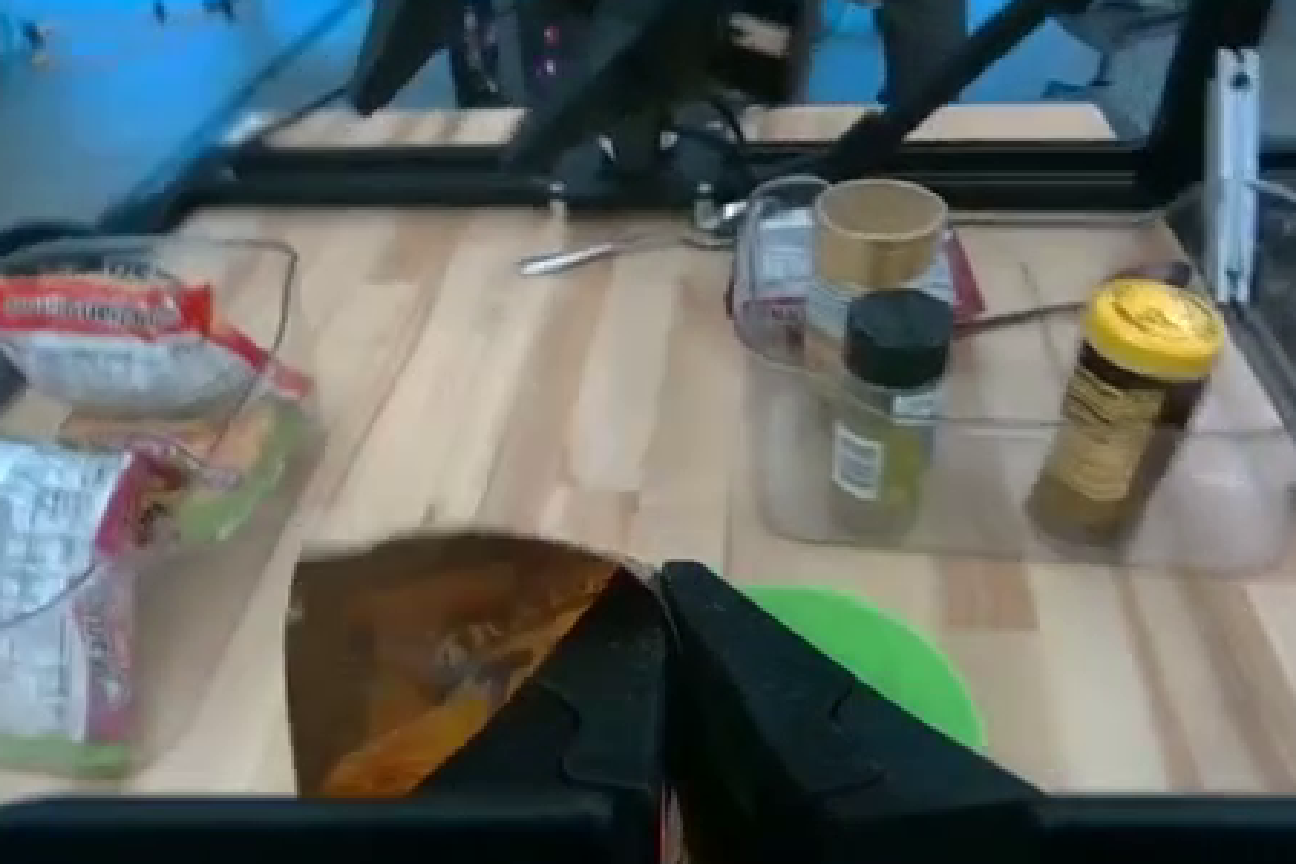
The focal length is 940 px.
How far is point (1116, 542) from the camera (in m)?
0.400
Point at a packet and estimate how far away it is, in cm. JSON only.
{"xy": [113, 335], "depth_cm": 43.3}
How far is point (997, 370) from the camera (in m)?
0.526
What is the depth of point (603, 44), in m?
0.285
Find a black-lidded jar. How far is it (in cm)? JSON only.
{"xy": [902, 321], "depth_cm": 37.8}
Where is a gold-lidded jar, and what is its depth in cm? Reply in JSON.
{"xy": [1150, 347], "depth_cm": 34.5}
